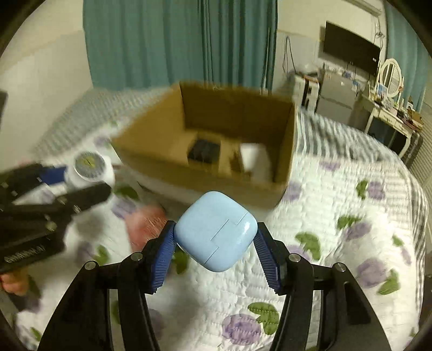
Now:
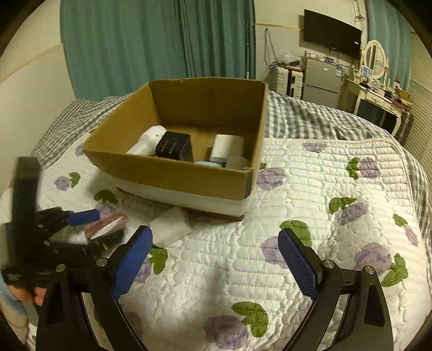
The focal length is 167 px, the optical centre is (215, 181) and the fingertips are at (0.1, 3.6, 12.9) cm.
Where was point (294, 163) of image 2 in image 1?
[310, 179]
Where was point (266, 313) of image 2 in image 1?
[278, 313]
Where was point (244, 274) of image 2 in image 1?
[261, 277]
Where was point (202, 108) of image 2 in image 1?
[230, 118]
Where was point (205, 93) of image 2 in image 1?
[235, 104]
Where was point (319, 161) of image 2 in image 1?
[332, 180]
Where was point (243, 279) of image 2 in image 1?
[260, 281]
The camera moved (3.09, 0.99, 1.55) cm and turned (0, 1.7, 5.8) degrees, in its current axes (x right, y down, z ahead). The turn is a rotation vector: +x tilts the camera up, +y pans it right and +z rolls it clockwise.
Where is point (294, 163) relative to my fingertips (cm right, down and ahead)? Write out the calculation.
Match in image 1: (310, 179)
Lens distortion: too large to triangulate
Depth by eye ≈ 24.7 cm
Right of the camera ≈ 12.7 cm
Down from the camera ≈ -2.9 cm
From the fingertips = (right, down, depth) - fingertips = (12.7, -2.9, 24.7) - (0.1, 3.6, 12.9) = (12.6, -6.5, 11.8) cm
If I closed now, would that point be between the fingertips? no
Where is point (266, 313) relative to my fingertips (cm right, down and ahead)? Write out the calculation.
Match in image 1: (278, 313)
Lens distortion: too large to triangulate
Depth by eye ≈ 12.4 cm
Right of the camera ≈ 5.2 cm
Down from the camera ≈ 13.5 cm
From the fingertips = (right, down, depth) - fingertips = (5.2, 13.5, 12.4) - (0.1, 3.6, 12.9) = (5.1, 9.9, -0.5) cm
If I closed now, would that point be between the fingertips? no
